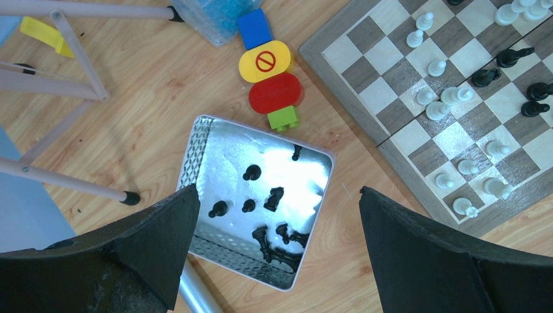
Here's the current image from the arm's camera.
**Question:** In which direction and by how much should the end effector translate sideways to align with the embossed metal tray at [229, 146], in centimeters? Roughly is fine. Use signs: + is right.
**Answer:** -7

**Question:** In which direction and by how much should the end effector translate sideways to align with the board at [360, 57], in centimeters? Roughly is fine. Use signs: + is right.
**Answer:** 9

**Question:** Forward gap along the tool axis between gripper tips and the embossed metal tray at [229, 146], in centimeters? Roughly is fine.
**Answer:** 17

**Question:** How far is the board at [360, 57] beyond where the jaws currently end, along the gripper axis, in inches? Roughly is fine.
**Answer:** 8

